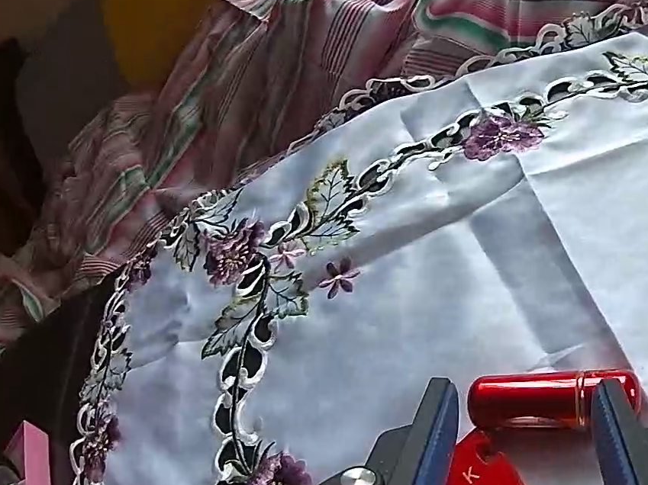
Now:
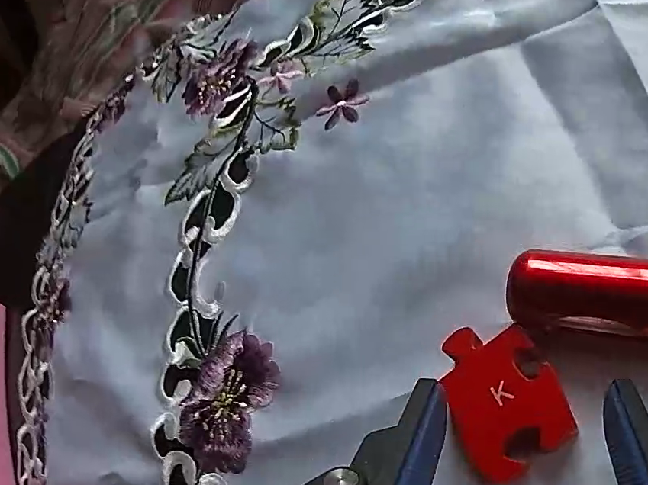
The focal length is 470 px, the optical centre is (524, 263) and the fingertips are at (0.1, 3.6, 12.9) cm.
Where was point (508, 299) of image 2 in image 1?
[469, 411]
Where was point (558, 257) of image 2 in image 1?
[503, 378]
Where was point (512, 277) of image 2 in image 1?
[470, 396]
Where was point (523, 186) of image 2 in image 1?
[478, 332]
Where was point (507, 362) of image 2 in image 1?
[472, 454]
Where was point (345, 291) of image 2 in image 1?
[355, 419]
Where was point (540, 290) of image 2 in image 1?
[490, 403]
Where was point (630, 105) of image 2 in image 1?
[551, 259]
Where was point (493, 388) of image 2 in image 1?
[464, 472]
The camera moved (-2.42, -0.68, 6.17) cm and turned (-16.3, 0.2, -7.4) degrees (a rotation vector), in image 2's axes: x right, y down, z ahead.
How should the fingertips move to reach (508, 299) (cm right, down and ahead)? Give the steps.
Same point in image 1: (469, 411)
Lens distortion: too large to triangulate
Estimated depth ~ 14.3 cm
Right of the camera = (x - centre x) * depth / focal length = (508 - 524) * 14.3 / 470 = -0.5 cm
Down from the camera = (y - centre y) * depth / focal length = (299 - 263) * 14.3 / 470 = 1.1 cm
From the fingertips = (right, down, depth) - fingertips = (-0.5, 1.1, 14.3) - (0.1, 3.6, 12.9) = (-0.6, -2.5, 1.4) cm
Is that point where the fingertips would close? no
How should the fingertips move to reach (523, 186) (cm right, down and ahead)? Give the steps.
Same point in image 1: (478, 332)
Lens distortion: small
Without the rotation = (478, 332) rotated by (16.3, -0.2, 7.4) degrees = (476, 191)
Disparity in x = 476 - 523 = -47 px
Pixels from centre = 476 - 524 = -48 px
Depth = (focal length * move right - pixels from centre * move ahead) / disparity = (470 * (-2.42) - (-48) * 6.17) / (-47) = (-1137.4 - (-296.16)) / (-47) = -841.24 / (-47) = 17.9 cm
Right of the camera = (x - centre x) * depth / focal length = (523 - 524) * 17.9 / 470 = 0.0 cm
Down from the camera = (y - centre y) * depth / focal length = (186 - 263) * 17.9 / 470 = -2.9 cm
From the fingertips = (right, down, depth) - fingertips = (0.0, -2.9, 17.9) - (0.1, 3.6, 12.9) = (-0.1, -6.5, 5.0) cm
Is that point where the fingertips would close? no
